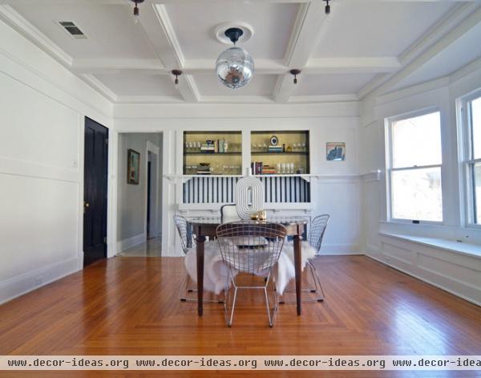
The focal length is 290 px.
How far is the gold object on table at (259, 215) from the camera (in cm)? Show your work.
Opposite edges: (250, 216), (266, 216)
True size: about 16.2 cm
Size in pixels = 266 - 250 = 16 px
Distance from the camera = focal length * true size / size in pixels = 290 * 16.2 / 16 = 293.6 cm
